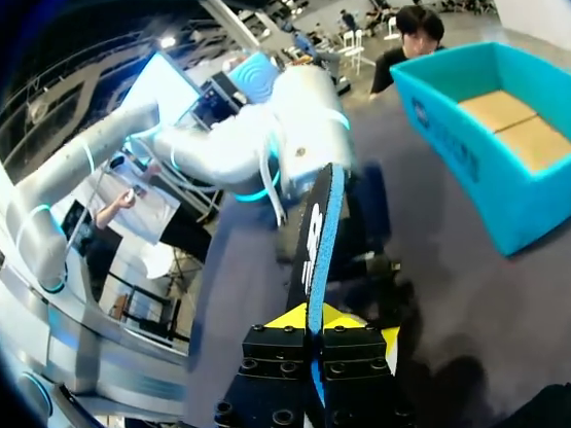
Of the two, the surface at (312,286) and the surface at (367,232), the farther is the surface at (367,232).
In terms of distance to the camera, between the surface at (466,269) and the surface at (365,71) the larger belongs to the surface at (365,71).
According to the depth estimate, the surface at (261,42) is 4757 mm from the camera.
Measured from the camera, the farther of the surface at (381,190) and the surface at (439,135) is the surface at (381,190).
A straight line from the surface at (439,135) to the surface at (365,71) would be 3852 mm long.
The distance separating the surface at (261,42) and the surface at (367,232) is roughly 6701 mm.
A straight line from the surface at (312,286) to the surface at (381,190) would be 304 mm long.
